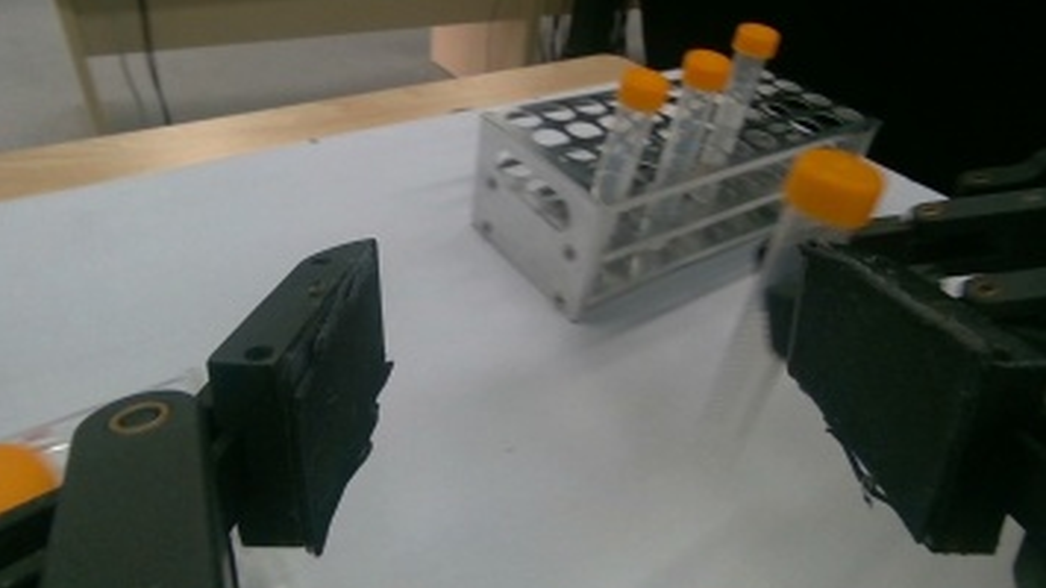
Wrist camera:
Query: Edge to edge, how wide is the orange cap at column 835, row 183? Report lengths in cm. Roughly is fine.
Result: 2
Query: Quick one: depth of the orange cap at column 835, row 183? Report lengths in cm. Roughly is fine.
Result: 15
